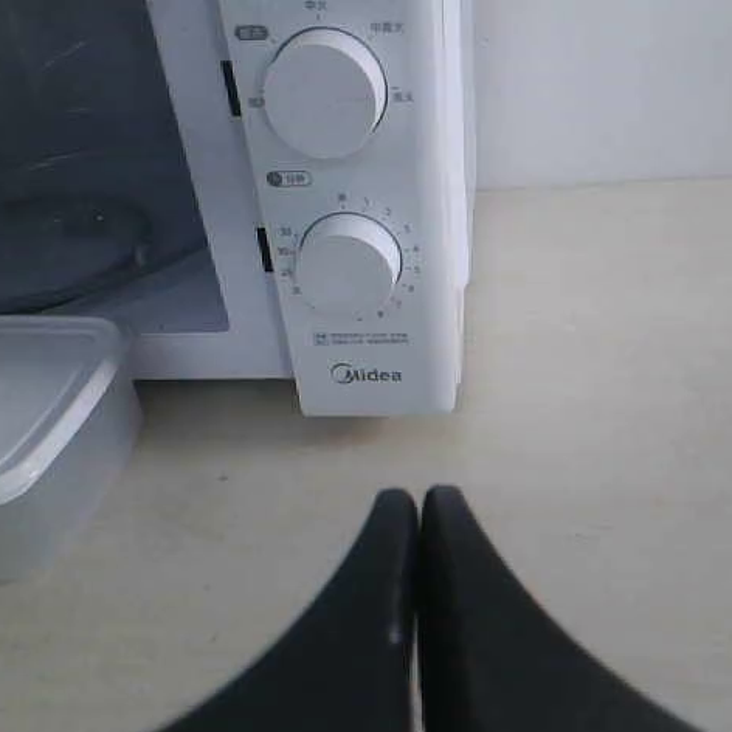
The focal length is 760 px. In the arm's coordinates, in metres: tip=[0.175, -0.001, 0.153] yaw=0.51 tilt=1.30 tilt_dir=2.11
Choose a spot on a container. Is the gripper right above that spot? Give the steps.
Container: pixel (14, 439)
Going straight down, the gripper lands: below the picture
Gap right in the picture ~ -0.189 m
Gap up in the picture ~ 0.170 m
Picture right, in the arm's axes = (cos(yaw), sin(yaw)) = (cos(0.51), sin(0.51)) = (0.873, 0.488)
Picture up, in the arm's axes = (-sin(yaw), cos(yaw)) = (-0.488, 0.873)
Move = gap right * picture right + gap up * picture up = -0.189 * (0.873, 0.488) + 0.170 * (-0.488, 0.873) = (-0.248, 0.056) m
New position = tip + move = (0.175, -0.001) + (-0.248, 0.056) = (-0.073, 0.055) m
Distance to move = sqrt((-0.248)**2 + 0.056**2) = 0.254 m
Lined up (within 0.02 m)? 0.254 >= 0.02, so no
